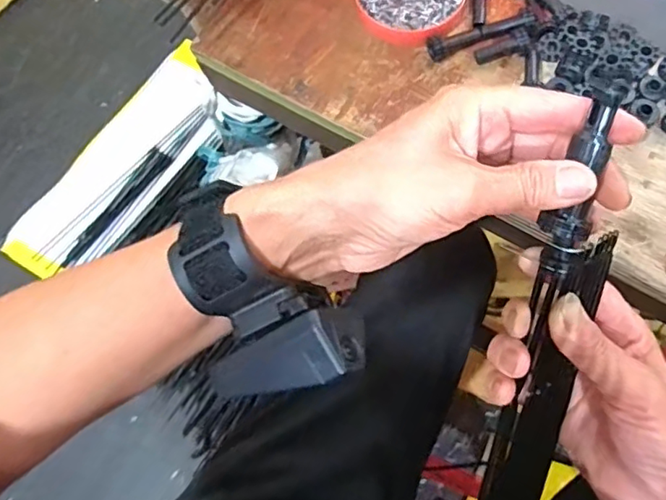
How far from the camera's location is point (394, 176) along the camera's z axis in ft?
0.730

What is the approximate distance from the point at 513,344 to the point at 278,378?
0.107 m

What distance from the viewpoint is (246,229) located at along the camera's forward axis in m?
0.244

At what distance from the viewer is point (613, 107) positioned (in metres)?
0.221

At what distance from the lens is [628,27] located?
363 mm

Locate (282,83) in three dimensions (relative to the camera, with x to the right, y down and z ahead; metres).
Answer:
(-0.032, -0.118, 0.402)

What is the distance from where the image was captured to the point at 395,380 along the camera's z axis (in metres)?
0.436

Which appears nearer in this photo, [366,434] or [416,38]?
[416,38]

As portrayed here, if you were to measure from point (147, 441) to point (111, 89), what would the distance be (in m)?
0.793

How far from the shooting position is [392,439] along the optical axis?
1.459 ft

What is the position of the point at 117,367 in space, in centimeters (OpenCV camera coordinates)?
(-9.0, 4.9, 27.6)

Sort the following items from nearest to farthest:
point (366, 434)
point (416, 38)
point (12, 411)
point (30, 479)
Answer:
point (12, 411) → point (416, 38) → point (366, 434) → point (30, 479)

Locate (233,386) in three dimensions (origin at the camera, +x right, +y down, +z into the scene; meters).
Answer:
(-0.040, 0.059, 0.273)

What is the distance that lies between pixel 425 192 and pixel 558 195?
0.194 feet

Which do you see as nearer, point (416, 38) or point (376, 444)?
point (416, 38)

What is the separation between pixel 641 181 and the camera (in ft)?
1.112

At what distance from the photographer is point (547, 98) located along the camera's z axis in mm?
232

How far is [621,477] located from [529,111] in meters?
0.178

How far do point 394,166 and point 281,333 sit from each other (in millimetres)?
87

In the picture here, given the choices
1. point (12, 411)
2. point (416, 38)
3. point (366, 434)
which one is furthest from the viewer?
point (366, 434)

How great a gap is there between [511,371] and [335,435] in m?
0.210

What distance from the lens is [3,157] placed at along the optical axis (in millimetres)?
1405

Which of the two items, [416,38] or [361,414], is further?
[361,414]
